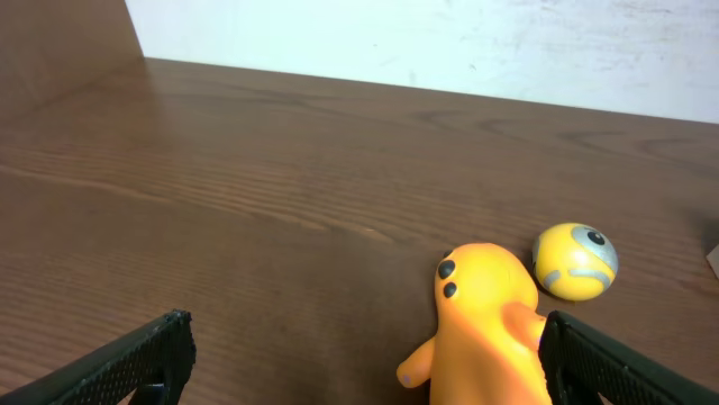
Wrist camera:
Input: In which horizontal direction in the image must the yellow ball be moved to line up with the gripper?
Output: left
Input: In which vertical direction within the image would the gripper move away from the orange toy?
Output: up
Input: Going sideways, which direction moves the gripper toward the orange toy: right or left?
Output: right
